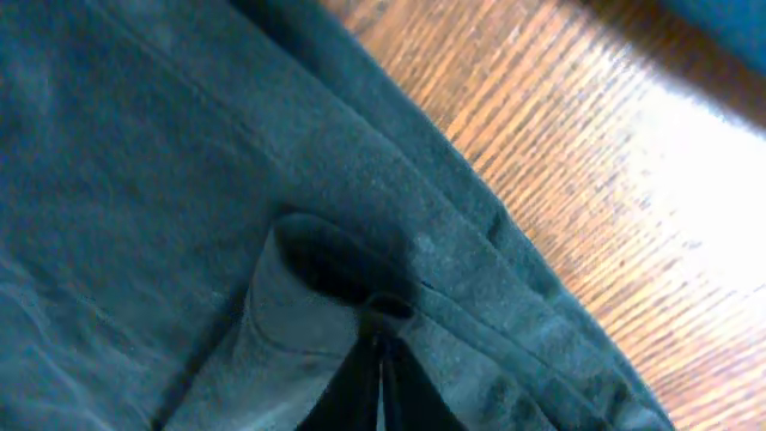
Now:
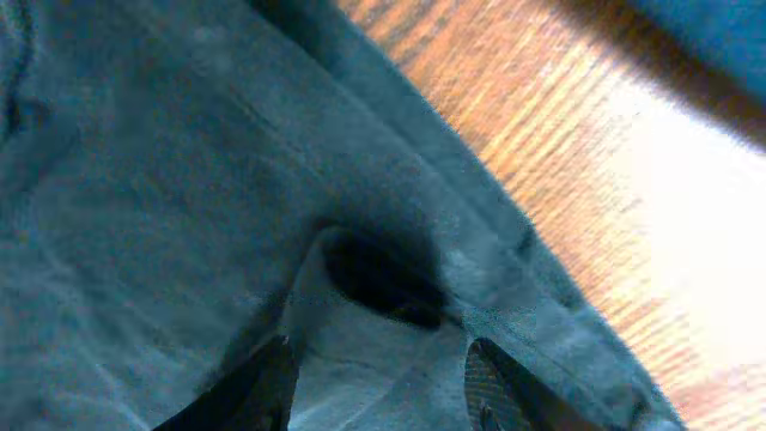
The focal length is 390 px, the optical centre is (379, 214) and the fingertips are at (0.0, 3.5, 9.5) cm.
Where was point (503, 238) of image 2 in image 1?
[472, 222]
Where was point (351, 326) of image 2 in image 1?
[316, 316]
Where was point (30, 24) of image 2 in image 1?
out of view
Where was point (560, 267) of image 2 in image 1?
[535, 251]
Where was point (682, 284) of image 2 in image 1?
[662, 266]
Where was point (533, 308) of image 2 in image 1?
[506, 295]
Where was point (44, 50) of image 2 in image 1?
out of view
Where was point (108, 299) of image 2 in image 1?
[65, 300]
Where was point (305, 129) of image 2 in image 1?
[259, 109]
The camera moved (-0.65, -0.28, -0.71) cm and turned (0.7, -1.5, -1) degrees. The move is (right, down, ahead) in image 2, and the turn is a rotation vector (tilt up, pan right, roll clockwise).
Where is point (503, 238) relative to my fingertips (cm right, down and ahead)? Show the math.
Same point in image 1: (472, 222)
Lens distortion: small
With the camera's turn undone = (472, 222) rotated by (-0.7, 1.5, 1) degrees = (483, 229)
Disparity in x = 483 - 503 = -20 px
Pixels from centre = 483 - 379 = 104 px
Depth = (focal length * move right - pixels from centre * move ahead) / disparity = (390 * (-0.65) - 104 * (-0.71)) / (-20) = (-253.5 - (-73.84)) / (-20) = -179.66 / (-20) = 9.0 cm
Right of the camera = (x - centre x) * depth / focal length = (503 - 379) * 9.0 / 390 = 2.9 cm
Down from the camera = (y - centre y) * depth / focal length = (238 - 214) * 9.0 / 390 = 0.6 cm
From the fingertips = (right, down, depth) - fingertips = (2.9, 0.6, 9.0) - (0.0, 3.5, 9.5) = (2.9, -2.9, -0.5) cm
Would the fingertips close on that exact spot? no
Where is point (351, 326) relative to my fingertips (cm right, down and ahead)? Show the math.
Same point in image 1: (316, 316)
Lens distortion: small
With the camera's turn undone = (316, 316) rotated by (-0.7, 1.5, 1) degrees = (324, 320)
Disparity in x = 324 - 351 = -27 px
Pixels from centre = 324 - 379 = -55 px
Depth = (focal length * move right - pixels from centre * move ahead) / disparity = (390 * (-0.65) - (-55) * (-0.71)) / (-27) = (-253.5 - 39.05) / (-27) = -292.55 / (-27) = 10.8 cm
Right of the camera = (x - centre x) * depth / focal length = (351 - 379) * 10.8 / 390 = -0.8 cm
Down from the camera = (y - centre y) * depth / focal length = (326 - 214) * 10.8 / 390 = 3.1 cm
From the fingertips = (right, down, depth) - fingertips = (-0.8, 3.1, 10.8) - (0.0, 3.5, 9.5) = (-0.8, -0.4, 1.3) cm
Would the fingertips close on that exact spot? maybe
